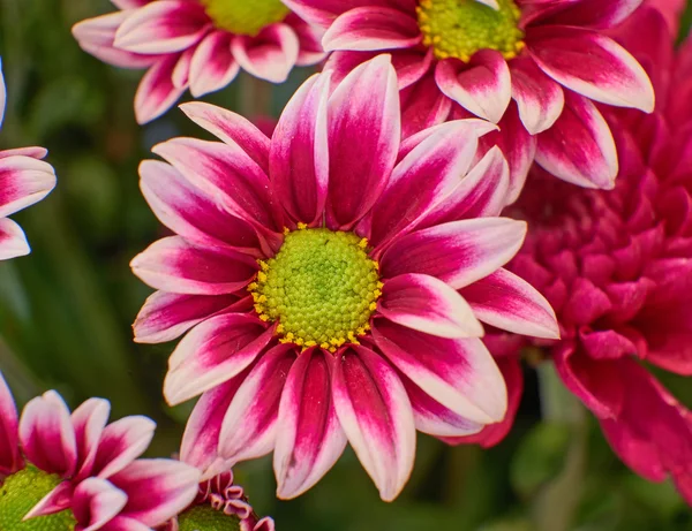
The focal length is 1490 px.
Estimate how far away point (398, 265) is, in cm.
21.3
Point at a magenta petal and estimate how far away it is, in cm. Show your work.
Pixel: (362, 141)
Edge pixels: (346, 228), (376, 58)
Size in the image = sqrt((376 - 346)**2 + (228 - 58)**2) = 173 px
Physical size ~ 2.4 cm
Distance from the camera = focal length * physical size / size in the image = 1490 * 2.4 / 173 = 20.7 cm
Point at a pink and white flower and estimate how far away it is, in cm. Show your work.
Pixel: (332, 280)
Edge pixels: (318, 76), (384, 498)
Size in the image = sqrt((384 - 318)**2 + (498 - 76)**2) = 427 px
Physical size ~ 5.9 cm
Distance from the camera = focal length * physical size / size in the image = 1490 * 5.9 / 427 = 20.6 cm
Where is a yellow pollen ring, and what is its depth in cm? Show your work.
Pixel: (318, 288)
Edge pixels: (254, 306), (378, 271)
Size in the image = sqrt((378 - 254)**2 + (306 - 271)**2) = 129 px
Physical size ~ 1.8 cm
Distance from the camera = focal length * physical size / size in the image = 1490 * 1.8 / 129 = 20.8 cm
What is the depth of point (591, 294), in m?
0.229
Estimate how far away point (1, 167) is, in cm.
20.8
